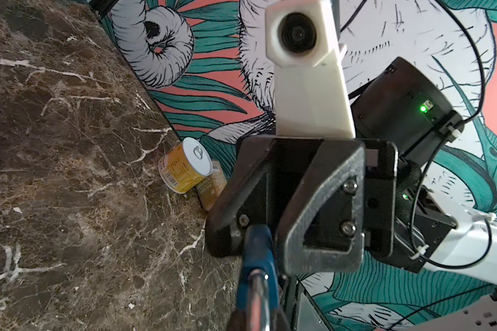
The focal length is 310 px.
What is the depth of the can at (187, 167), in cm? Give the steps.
Actual span ≈ 7.1 cm
Edge pixels: (171, 149), (199, 182)
Apparent span = √((199 - 171)² + (182 - 149)²) = 43 px
Distance from the camera = focal length · actual span / apparent span = 310 · 7.1 / 43 = 51.2 cm
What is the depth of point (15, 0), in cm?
47.3
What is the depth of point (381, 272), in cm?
71.0
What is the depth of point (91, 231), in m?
0.370
